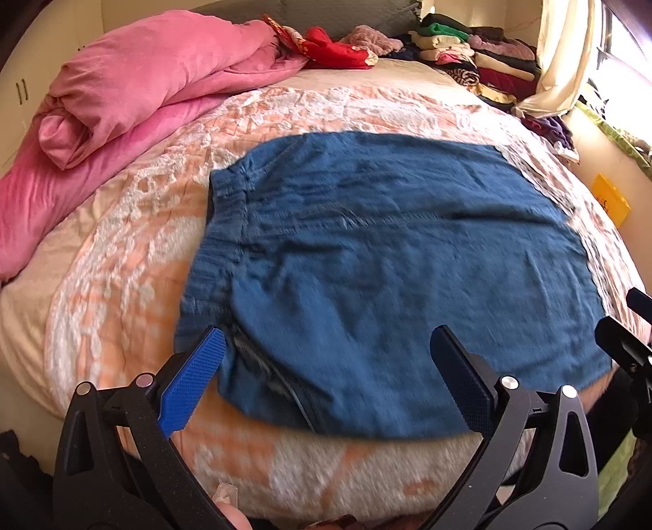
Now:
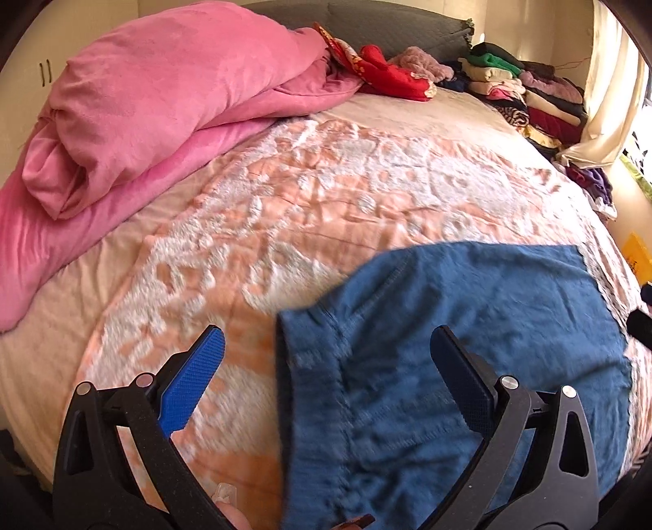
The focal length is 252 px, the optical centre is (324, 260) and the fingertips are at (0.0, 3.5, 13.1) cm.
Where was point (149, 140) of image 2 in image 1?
[135, 104]
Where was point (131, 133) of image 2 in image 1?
[123, 99]
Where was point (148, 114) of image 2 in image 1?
[134, 87]
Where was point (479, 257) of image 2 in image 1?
[366, 139]
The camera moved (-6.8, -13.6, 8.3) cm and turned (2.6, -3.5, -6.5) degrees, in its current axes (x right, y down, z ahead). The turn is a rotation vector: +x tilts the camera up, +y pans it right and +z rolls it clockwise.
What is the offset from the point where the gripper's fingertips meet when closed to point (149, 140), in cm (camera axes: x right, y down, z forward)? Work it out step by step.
In image 1: (135, 104)
Lens distortion: too large to triangulate
Estimated depth ≈ 19.7 cm
Right of the camera ≈ -18.7 cm
Down from the camera ≈ -12.8 cm
From the fingertips = (right, down, depth) - fingertips = (-18.7, -12.8, 19.7) - (0.0, 3.5, 13.1) = (-18.7, -16.3, 6.6) cm
If I closed now, would that point be between the fingertips? no
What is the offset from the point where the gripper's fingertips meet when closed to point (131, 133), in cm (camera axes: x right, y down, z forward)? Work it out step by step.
In image 1: (123, 99)
Lens distortion: too large to triangulate
Estimated depth ≈ 17.1 cm
Right of the camera ≈ -19.5 cm
Down from the camera ≈ -12.8 cm
From the fingertips = (right, down, depth) - fingertips = (-19.5, -12.8, 17.1) - (0.0, 3.5, 13.1) = (-19.5, -16.3, 4.0) cm
If I closed now, would that point be between the fingertips? no
